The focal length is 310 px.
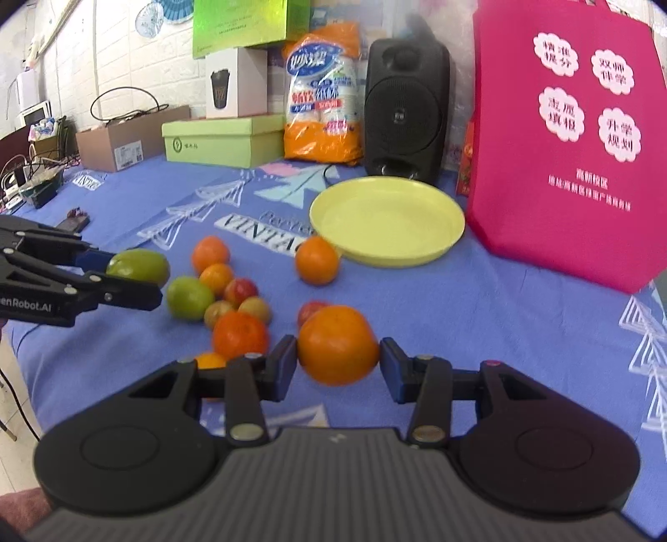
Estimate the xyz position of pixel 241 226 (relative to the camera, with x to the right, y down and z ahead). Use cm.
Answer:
(-11.8, -5.1, 37.1)

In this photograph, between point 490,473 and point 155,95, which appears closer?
point 490,473

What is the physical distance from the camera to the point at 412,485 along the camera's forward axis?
0.042 metres

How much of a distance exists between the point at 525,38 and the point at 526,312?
0.349 meters

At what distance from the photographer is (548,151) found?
0.277 metres

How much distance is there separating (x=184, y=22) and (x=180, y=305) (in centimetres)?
82.3

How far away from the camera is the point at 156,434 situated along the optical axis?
0.160 feet

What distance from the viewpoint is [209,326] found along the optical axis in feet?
0.759

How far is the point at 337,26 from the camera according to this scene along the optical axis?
17.92 inches

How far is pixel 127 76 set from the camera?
75.2cm

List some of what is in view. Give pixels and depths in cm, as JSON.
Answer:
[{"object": "tall pink bag", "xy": [571, 138], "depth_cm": 26.6}, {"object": "black speaker", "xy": [407, 109], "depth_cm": 39.2}, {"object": "green shoebox", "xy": [223, 140], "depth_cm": 51.9}]

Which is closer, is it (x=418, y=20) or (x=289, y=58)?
(x=418, y=20)

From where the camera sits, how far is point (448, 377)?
0.265 ft

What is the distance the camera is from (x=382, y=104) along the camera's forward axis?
1.336 ft

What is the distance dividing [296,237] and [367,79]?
0.268m

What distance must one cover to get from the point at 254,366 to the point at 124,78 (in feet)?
4.002

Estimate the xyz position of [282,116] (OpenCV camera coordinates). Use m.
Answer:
(-0.103, -0.288, 0.541)

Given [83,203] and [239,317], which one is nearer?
[239,317]
